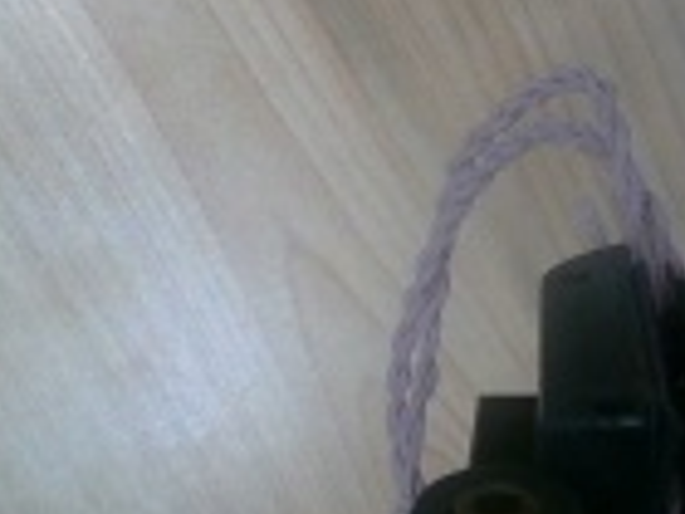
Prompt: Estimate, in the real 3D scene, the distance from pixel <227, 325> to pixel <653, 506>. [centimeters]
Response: 14.6 cm.

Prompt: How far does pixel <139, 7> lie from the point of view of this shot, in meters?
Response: 0.212 m.

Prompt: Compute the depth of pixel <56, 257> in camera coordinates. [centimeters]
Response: 21.8 cm.

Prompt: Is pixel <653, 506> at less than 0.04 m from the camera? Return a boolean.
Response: False

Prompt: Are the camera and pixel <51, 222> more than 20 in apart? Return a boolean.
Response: False

